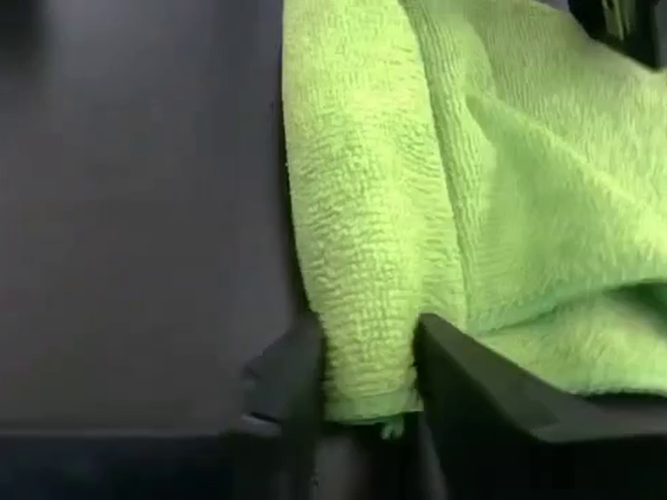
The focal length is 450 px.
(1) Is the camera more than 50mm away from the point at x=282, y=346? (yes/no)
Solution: yes
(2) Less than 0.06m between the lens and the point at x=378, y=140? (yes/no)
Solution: no
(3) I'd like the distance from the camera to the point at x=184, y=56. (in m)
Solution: about 0.151m
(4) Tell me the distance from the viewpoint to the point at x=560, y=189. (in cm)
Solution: about 13.6cm
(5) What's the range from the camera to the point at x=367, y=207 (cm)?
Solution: about 11.2cm
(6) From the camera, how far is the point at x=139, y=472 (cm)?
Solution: about 3.6cm
